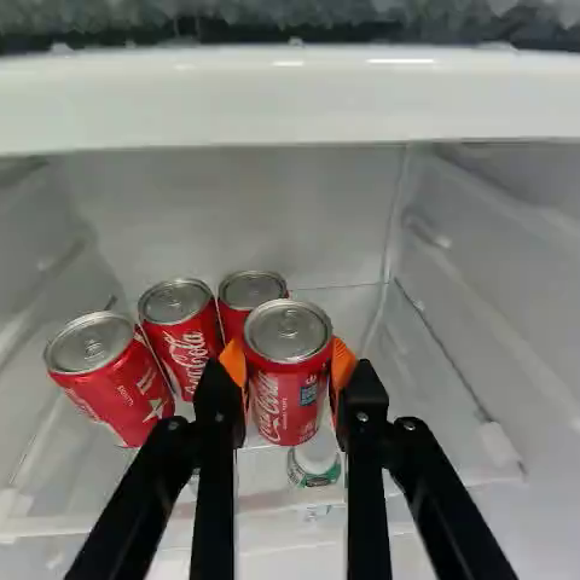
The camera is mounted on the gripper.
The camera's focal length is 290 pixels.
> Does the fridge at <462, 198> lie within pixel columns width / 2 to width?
Yes.
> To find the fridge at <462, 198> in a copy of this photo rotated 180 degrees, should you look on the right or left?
Left.
